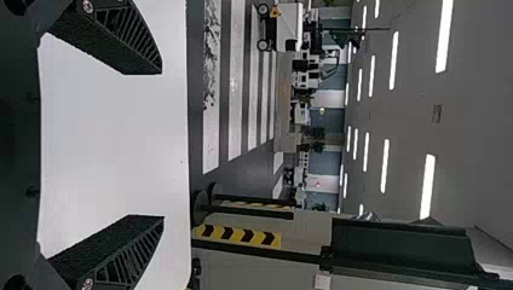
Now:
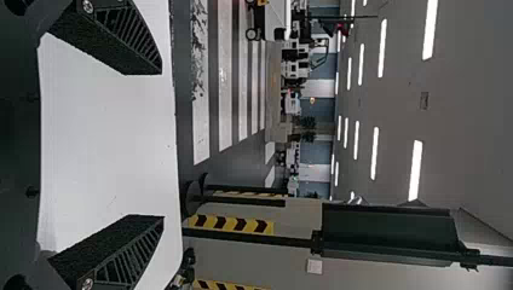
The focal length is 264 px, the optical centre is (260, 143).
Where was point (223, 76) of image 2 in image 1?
[234, 86]
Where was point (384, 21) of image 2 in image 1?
[395, 33]
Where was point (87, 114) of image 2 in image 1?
[104, 132]
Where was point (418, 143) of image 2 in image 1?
[430, 157]
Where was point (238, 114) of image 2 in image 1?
[248, 123]
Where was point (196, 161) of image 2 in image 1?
[205, 170]
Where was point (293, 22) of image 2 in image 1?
[304, 33]
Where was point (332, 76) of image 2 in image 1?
[342, 87]
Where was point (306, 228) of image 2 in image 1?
[315, 243]
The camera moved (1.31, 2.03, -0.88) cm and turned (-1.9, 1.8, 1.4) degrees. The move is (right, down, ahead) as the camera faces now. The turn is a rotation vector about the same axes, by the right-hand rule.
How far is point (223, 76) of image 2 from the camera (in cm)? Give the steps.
Match in image 1: (234, 86)
Lens distortion: small
Without the rotation = (234, 86) rotated by (1.9, -1.8, -1.4) degrees = (224, 77)
Shift in x = 224 − 223 = 1 px, too small to triangulate
Depth ≈ 324.9 cm
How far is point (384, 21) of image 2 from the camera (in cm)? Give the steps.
Match in image 1: (395, 33)
Lens distortion: small
Without the rotation = (395, 33) rotated by (1.9, -1.8, -1.4) degrees = (384, 21)
Shift in x = 384 − 384 = 0 px, too small to triangulate
Depth ≈ 577.8 cm
